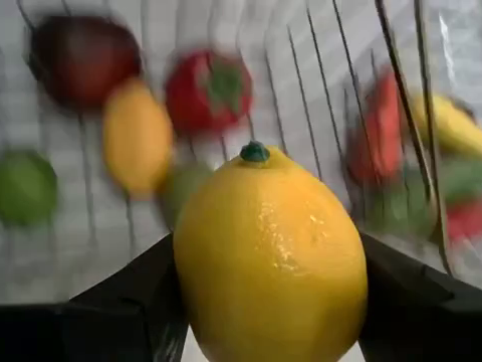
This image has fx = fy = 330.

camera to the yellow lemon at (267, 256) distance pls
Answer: 2.7 inches
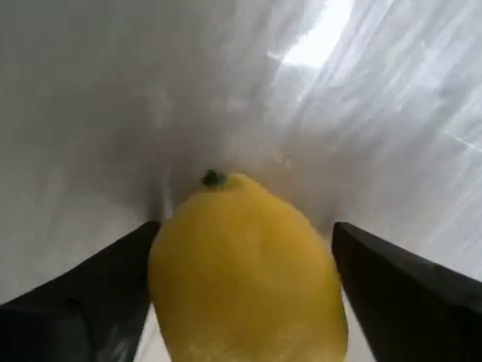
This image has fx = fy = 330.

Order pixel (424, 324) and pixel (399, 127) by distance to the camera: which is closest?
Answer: Pixel (424, 324)
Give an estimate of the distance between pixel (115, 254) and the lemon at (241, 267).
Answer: 1.2 inches
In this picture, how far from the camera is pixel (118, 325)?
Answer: 2.7 inches
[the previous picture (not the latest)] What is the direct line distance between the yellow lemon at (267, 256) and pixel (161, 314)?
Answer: 1.0 inches
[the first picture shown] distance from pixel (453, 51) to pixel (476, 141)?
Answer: 6.4 inches
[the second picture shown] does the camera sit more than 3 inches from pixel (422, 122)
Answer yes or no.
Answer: Yes
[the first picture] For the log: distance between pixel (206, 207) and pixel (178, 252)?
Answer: 0.5 inches
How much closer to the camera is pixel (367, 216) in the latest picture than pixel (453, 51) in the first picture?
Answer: 11.9 inches
